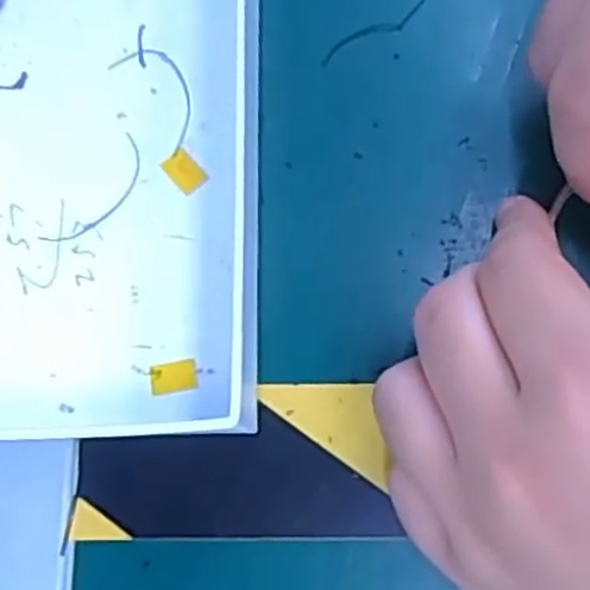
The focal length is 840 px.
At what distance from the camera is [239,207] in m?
0.23

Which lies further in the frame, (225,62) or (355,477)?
(225,62)

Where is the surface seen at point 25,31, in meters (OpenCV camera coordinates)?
(-0.073, -0.073, 0.248)

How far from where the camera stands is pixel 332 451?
0.710ft

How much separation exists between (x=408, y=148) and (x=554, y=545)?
11.8 cm

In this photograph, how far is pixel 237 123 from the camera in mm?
235

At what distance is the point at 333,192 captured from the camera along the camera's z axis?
23.2cm

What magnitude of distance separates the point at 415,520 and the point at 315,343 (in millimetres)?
57

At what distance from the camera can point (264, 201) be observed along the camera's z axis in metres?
0.23

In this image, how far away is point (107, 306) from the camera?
229 millimetres

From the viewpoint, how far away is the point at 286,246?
0.755 ft

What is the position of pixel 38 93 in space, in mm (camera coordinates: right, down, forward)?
(-69, -55, 244)

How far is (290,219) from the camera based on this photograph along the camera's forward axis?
0.23 metres

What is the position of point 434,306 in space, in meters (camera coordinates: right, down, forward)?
(0.031, 0.002, 0.183)

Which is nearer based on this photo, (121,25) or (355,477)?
(355,477)

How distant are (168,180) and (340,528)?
0.10 m

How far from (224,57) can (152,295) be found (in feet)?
0.23

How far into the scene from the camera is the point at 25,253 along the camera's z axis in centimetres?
23.5

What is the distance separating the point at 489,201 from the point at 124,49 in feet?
0.36

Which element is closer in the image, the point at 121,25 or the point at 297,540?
the point at 297,540

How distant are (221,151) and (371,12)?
0.194ft
